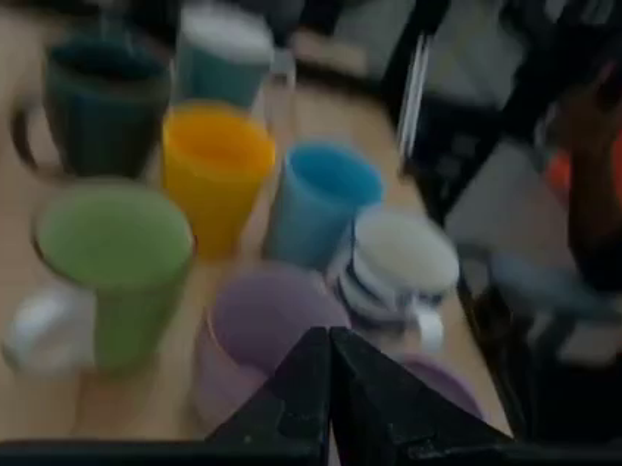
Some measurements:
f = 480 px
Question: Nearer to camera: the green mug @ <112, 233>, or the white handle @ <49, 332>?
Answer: white handle

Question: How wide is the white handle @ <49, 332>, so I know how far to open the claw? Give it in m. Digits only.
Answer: 0.040

